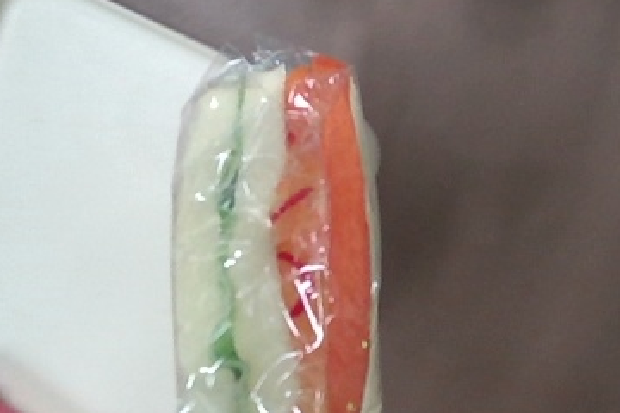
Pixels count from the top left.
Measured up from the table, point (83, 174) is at 0.0 cm.
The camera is 44.5 cm above the table.
